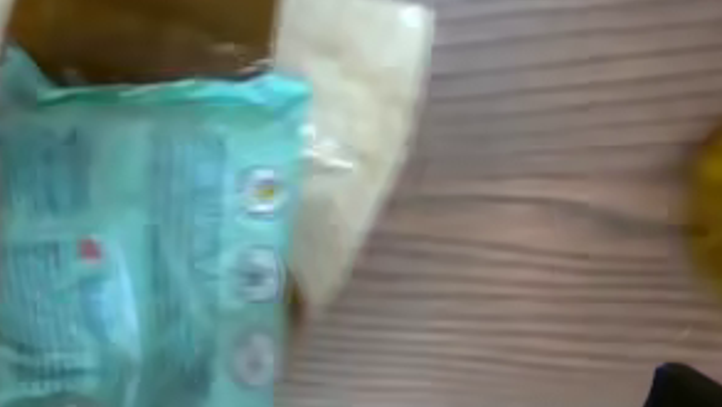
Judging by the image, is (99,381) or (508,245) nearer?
(99,381)

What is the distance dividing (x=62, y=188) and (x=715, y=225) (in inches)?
7.01

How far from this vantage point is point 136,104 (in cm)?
18.8

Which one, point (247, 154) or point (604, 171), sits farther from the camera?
point (604, 171)

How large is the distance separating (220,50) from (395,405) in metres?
0.121

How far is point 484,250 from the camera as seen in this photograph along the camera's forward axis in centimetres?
24.6

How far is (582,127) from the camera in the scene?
240 millimetres

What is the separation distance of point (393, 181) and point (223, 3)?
0.233 feet

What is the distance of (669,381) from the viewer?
98mm

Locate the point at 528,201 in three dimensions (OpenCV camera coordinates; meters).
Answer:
(0.048, -0.001, 0.243)

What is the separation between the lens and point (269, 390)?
0.617ft

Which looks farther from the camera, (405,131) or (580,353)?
(580,353)

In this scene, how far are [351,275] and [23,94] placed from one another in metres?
0.107

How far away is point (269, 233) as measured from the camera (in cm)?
19.1

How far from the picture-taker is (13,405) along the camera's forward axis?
0.630 feet

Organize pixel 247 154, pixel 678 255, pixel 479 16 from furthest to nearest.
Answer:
pixel 678 255, pixel 479 16, pixel 247 154

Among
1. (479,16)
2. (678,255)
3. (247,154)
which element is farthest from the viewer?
(678,255)

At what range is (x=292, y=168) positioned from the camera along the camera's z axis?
0.196m

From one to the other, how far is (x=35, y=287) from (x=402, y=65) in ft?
0.374

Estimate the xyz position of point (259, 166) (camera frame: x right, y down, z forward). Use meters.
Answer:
(-0.025, -0.009, 0.192)

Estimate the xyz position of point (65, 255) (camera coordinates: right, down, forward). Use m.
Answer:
(-0.071, 0.012, 0.187)

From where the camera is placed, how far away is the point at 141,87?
0.192m

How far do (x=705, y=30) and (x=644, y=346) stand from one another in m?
0.096
